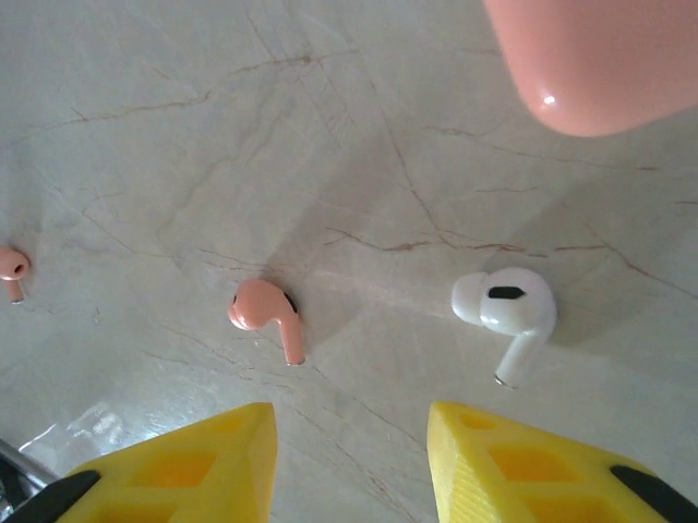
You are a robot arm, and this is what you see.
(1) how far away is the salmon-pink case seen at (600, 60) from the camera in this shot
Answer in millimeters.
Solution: I'd say 65 mm.
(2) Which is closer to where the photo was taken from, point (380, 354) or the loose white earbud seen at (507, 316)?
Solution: I'd say the loose white earbud seen at (507, 316).
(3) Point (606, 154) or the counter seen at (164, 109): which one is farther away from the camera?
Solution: Probably the counter seen at (164, 109).
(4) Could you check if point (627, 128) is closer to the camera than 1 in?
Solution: No
